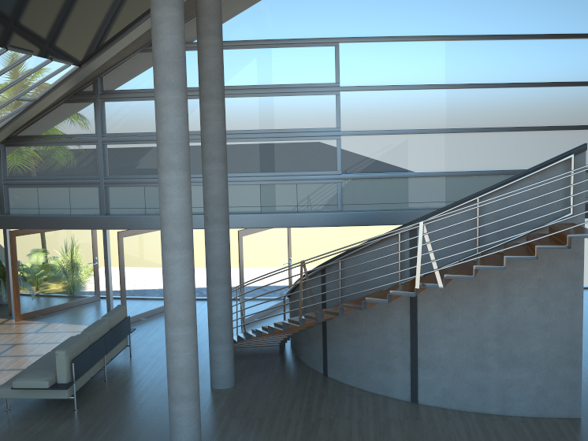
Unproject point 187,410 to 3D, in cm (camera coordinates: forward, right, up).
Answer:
(839, -127, -227)

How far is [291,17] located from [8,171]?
23.0 feet

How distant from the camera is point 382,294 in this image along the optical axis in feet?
29.5

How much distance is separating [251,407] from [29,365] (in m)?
4.52

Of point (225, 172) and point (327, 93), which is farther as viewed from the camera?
point (327, 93)

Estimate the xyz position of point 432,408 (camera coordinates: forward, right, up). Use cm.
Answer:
(978, 193, -262)

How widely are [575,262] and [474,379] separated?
2.07 meters

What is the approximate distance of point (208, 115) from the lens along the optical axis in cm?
1025

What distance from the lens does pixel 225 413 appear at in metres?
9.79

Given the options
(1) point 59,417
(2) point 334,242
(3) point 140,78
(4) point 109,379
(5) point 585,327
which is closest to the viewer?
(1) point 59,417

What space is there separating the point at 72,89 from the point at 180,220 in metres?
7.61

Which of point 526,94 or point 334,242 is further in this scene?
point 334,242

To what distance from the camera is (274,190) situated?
14.4 metres

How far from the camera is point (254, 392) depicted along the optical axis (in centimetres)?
1057

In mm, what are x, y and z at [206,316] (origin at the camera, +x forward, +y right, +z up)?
(15158, -1883, -2069)

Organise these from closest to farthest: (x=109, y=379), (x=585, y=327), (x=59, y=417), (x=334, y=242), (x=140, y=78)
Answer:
(x=59, y=417)
(x=109, y=379)
(x=585, y=327)
(x=140, y=78)
(x=334, y=242)

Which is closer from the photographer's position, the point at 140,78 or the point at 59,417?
the point at 59,417

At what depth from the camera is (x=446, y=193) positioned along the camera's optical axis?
14415mm

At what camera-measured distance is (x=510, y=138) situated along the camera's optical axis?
1441cm

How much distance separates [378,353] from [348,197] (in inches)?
187

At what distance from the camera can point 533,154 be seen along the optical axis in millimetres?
14491

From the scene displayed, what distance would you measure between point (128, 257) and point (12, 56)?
16.8ft

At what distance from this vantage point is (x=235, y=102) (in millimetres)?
14202
